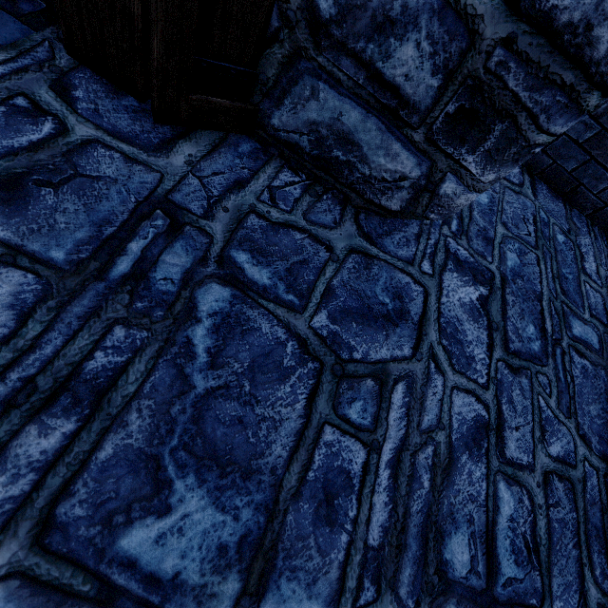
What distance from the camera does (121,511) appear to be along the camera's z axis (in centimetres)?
86

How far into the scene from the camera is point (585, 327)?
231 centimetres

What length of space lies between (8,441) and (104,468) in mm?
250

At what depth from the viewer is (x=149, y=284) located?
3.67 ft

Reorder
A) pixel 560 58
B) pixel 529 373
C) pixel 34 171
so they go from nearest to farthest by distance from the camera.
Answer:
pixel 560 58 → pixel 34 171 → pixel 529 373

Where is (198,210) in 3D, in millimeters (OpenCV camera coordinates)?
(-460, -406, 1319)

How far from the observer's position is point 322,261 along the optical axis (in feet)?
4.91

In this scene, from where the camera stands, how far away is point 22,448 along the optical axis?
0.82 m

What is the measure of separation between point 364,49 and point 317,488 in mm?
1624

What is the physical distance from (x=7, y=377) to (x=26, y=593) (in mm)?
534

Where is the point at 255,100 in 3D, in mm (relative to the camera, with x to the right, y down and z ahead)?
(-230, -957, 1428)

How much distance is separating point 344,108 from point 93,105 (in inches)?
42.4

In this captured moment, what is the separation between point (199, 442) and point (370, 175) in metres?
1.40

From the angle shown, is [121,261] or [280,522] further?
[121,261]

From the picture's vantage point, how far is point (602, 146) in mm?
2666

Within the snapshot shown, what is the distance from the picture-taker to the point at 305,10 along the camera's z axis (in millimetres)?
1104

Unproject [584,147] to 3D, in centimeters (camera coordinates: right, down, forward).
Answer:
(251, -140, 272)

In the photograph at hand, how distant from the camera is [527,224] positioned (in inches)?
101

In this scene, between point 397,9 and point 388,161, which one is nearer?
point 397,9

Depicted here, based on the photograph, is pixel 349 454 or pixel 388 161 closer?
pixel 349 454

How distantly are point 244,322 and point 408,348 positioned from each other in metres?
0.83

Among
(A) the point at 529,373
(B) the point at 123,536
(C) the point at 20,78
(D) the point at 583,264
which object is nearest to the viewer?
(B) the point at 123,536

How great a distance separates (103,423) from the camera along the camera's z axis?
3.00ft
